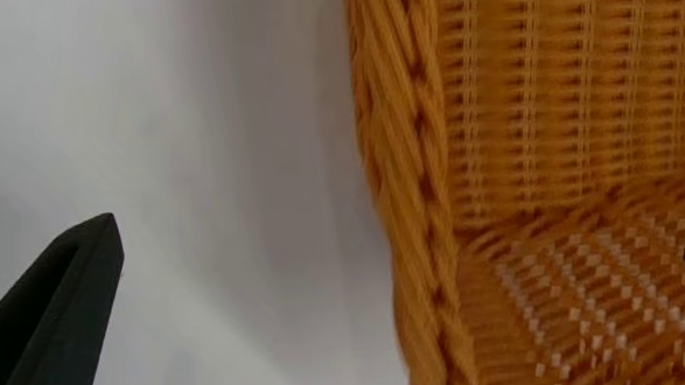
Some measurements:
Measured from the camera, is pixel column 455, row 70 farther than pixel column 33, row 202? Yes
Measured from the camera, is pixel column 168, row 44 farther than pixel column 451, row 123? No
What depth does the camera see pixel column 203, row 174 at? Answer in a sentence. Along the camera's viewing axis, pixel column 203, row 174 is 9.2in out.
the depth at pixel column 293, row 359? Answer in a sentence. Along the camera's viewing axis, pixel column 293, row 359 is 10.2in out.
At what distance from the camera does pixel column 237, row 306 appear? Answer in a sentence. The estimated depth of pixel column 237, row 306 from the camera is 9.7in.
I need the actual distance from pixel column 33, row 202 to pixel column 168, row 44, not the on-screen one. Answer in a sentence. From pixel column 33, row 202 to pixel column 168, row 44 it is 2.3in.
Estimate how far pixel column 293, row 359 lies from pixel column 455, row 70 in the physical scene. Answer in a sentence. The actual distance between pixel column 455, row 70 and pixel column 293, row 359 is close to 4.4in.
